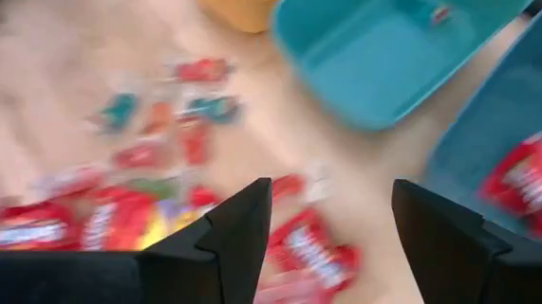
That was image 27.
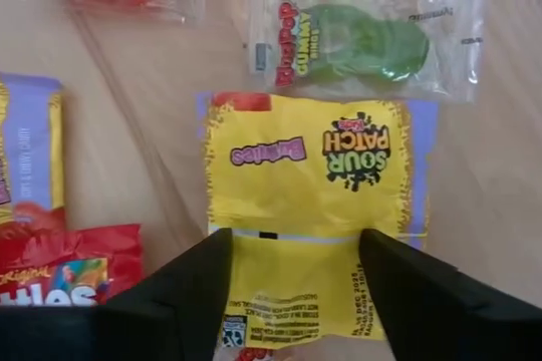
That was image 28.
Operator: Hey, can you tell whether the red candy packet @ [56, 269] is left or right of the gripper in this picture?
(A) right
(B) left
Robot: B
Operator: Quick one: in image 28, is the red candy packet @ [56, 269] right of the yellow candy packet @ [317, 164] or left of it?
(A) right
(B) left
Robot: B
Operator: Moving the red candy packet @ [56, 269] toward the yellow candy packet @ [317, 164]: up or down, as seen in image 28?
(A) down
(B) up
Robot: B
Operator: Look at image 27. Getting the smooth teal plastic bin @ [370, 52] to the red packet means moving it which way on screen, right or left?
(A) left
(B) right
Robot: B
